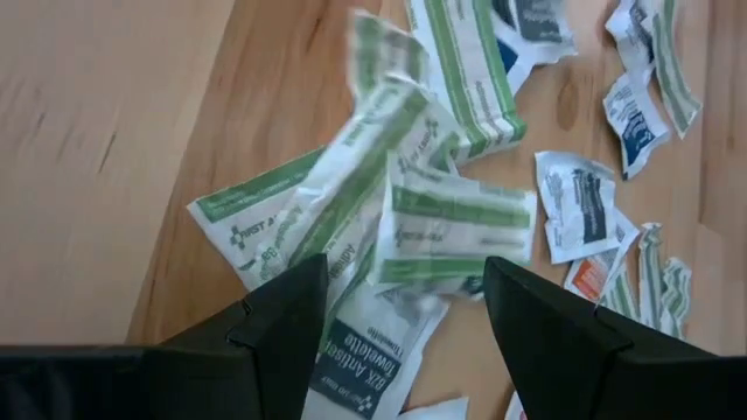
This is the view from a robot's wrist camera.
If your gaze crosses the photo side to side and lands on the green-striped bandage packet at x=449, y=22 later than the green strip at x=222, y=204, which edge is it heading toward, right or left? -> Right.
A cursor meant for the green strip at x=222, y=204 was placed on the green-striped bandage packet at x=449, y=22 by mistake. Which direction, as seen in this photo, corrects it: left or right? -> Left.
